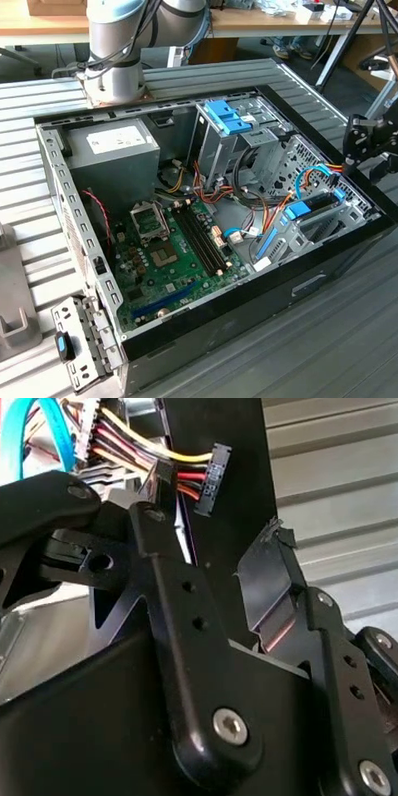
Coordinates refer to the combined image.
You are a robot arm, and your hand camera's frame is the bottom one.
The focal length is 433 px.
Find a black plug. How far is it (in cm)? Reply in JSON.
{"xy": [213, 475], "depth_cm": 15.2}
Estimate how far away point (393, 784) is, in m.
0.07
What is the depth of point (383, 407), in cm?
34.5
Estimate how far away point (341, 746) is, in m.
0.07
